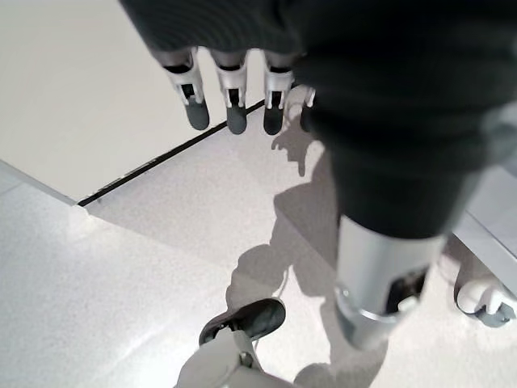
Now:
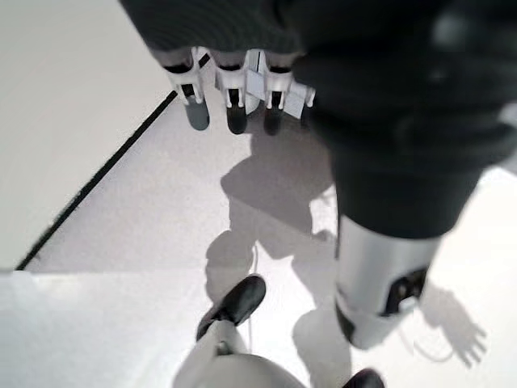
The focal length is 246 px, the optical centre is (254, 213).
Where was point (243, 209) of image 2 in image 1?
[288, 230]
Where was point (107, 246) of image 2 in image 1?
[157, 214]
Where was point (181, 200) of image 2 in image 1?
[236, 199]
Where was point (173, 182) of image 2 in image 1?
[235, 180]
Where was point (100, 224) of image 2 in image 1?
[160, 193]
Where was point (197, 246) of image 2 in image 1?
[233, 248]
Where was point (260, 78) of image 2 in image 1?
hidden
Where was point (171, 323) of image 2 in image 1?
[183, 310]
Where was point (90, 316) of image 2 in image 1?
[119, 271]
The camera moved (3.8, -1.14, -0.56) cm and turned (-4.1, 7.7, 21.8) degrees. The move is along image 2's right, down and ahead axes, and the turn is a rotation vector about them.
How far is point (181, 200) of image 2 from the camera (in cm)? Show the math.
In image 1: (236, 199)
Lens distortion: small
With the camera's turn undone = (236, 199) rotated by (4.1, -7.7, -21.8) degrees = (195, 195)
Disparity in x = 195 − 181 = 14 px
Pixels from centre = 195 − 254 = -59 px
Depth = (focal length × move right − pixels from centre × move ahead) ÷ disparity = (246 × 3.8 − (-59) × (-0.56)) ÷ 14 = (934.8 − 33.04) ÷ 14 = 901.76 ÷ 14 = 64.4 cm
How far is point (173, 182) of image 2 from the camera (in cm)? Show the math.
In image 1: (235, 180)
Lens distortion: small
With the camera's turn undone = (235, 180) rotated by (4.1, -7.7, -21.8) degrees = (187, 177)
Disparity in x = 187 − 173 = 14 px
Pixels from centre = 187 − 254 = -67 px
Depth = (focal length × move right − pixels from centre × move ahead) ÷ disparity = (246 × 3.8 − (-67) × (-0.56)) ÷ 14 = (934.8 − 37.52) ÷ 14 = 897.28 ÷ 14 = 64.1 cm
